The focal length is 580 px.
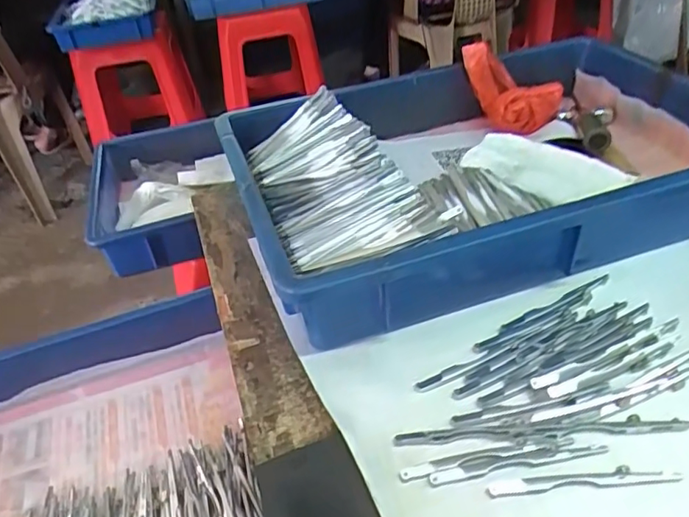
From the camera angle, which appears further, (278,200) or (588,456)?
(278,200)

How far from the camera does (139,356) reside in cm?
63.5

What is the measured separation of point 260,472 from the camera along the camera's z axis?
328 mm

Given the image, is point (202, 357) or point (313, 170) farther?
point (202, 357)

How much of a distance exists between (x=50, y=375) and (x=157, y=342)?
0.116 meters

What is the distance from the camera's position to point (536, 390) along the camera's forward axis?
0.360m

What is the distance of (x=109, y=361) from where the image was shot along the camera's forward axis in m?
0.627

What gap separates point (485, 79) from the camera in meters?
0.573

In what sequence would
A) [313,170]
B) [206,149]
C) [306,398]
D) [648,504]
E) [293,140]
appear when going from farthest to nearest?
[206,149]
[293,140]
[313,170]
[306,398]
[648,504]

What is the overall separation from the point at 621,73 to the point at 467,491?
1.512ft

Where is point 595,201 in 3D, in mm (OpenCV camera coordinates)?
(168, -38, 386)

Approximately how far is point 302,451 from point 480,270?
0.170 m

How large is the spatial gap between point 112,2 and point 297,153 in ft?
6.135

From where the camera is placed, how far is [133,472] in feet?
1.741

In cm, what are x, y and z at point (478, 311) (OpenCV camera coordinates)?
(9.8, 3.9, 42.2)

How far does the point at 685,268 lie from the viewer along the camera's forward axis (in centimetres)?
44.2

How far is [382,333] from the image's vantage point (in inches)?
16.22

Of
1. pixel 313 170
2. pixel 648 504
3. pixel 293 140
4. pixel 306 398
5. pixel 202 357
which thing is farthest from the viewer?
pixel 202 357

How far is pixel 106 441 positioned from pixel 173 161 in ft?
1.763

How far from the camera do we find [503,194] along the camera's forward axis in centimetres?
46.2

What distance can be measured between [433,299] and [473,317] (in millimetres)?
34

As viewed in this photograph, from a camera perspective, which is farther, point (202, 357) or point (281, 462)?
point (202, 357)

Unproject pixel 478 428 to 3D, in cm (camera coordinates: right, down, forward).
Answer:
(8.0, 10.1, 34.5)
